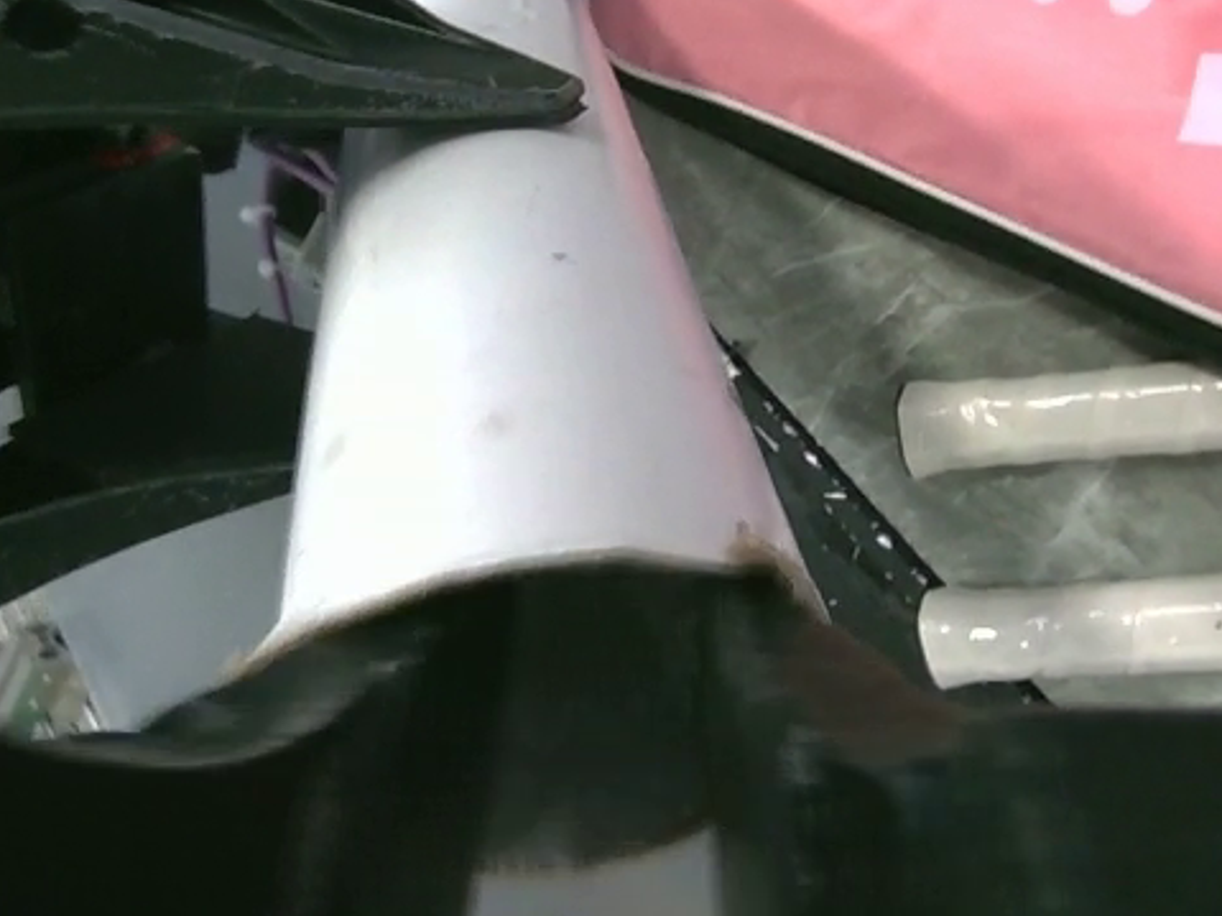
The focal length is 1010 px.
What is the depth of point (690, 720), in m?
0.134
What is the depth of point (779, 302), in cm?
36.2
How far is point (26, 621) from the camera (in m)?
0.684
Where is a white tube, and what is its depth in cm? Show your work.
Position in the image: (1149, 409)
Edges: (1136, 369), (1143, 453)
Size in the image = √((1143 - 1136)² + (453 - 369)²) = 84 px
Physical size ≈ 2.4 cm
Distance from the camera = focal length · physical size / size in the image = 1010 · 2.4 / 84 = 28.9 cm
